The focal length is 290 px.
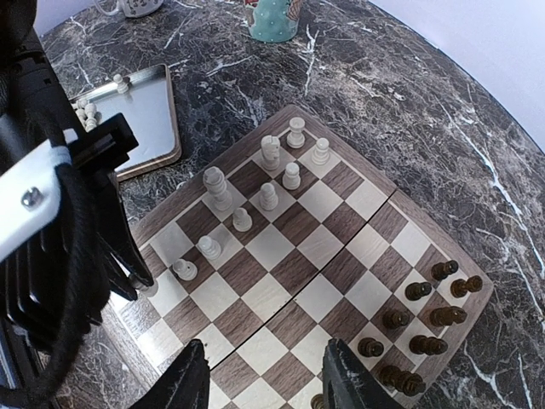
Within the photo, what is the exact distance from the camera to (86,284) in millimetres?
62

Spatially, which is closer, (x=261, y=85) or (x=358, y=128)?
(x=358, y=128)

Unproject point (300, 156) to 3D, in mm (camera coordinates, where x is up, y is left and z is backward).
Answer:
(47, -34, -275)

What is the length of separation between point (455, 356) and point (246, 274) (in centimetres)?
21.8

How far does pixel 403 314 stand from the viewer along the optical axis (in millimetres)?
189

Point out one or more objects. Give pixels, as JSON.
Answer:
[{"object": "held pawn", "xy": [151, 290]}]

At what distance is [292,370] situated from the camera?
0.200m

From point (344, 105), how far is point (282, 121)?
0.095 m

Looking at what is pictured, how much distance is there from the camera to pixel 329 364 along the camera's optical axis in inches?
3.42

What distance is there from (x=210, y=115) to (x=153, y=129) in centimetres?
7.1

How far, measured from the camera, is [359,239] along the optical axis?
240 mm

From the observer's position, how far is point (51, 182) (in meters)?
0.073

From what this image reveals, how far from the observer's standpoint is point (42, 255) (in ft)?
0.214

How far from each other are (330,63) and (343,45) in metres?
0.054

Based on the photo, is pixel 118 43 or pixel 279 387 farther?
pixel 118 43

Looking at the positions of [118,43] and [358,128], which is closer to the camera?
[358,128]

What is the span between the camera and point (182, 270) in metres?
0.227

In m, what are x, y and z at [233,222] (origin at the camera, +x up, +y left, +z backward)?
(-0.015, 0.026, -0.243)
